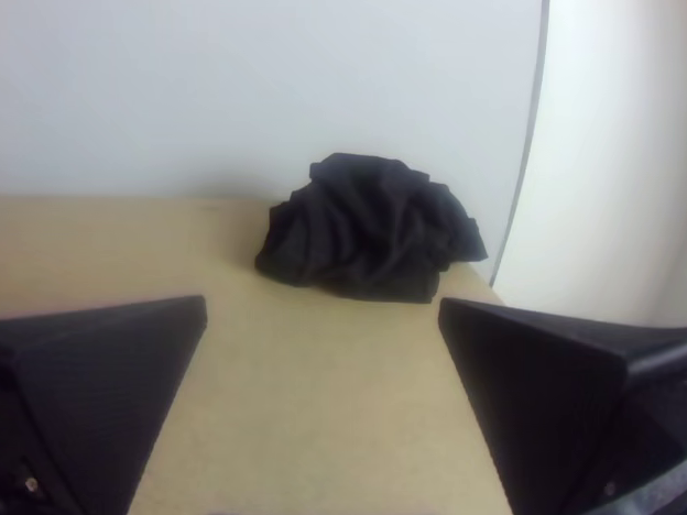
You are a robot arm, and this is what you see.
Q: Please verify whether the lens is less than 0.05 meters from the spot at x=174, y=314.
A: No
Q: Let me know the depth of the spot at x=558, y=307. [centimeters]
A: I'd say 99.3 centimeters.
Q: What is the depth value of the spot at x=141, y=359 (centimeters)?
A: 7.3 centimeters or so.
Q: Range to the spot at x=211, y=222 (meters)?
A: Somewhere near 0.464 meters.
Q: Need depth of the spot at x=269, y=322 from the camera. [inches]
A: 12.2 inches.
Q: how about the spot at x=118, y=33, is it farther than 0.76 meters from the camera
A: No
